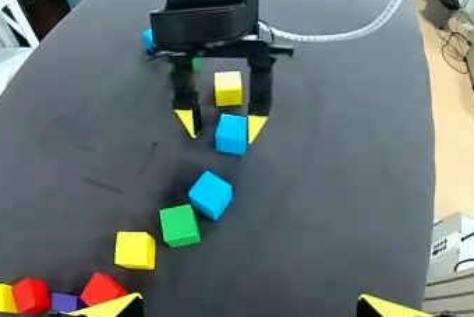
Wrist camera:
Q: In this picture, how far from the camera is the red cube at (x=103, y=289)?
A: Approximately 228 mm.
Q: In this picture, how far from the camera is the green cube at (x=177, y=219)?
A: Approximately 257 mm.
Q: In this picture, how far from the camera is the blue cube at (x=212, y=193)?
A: Approximately 267 mm.
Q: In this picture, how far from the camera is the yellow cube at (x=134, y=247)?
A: Approximately 245 mm.
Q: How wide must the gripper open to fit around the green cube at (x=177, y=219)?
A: Approximately 33 mm.
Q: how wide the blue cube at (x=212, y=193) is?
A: Around 36 mm across.
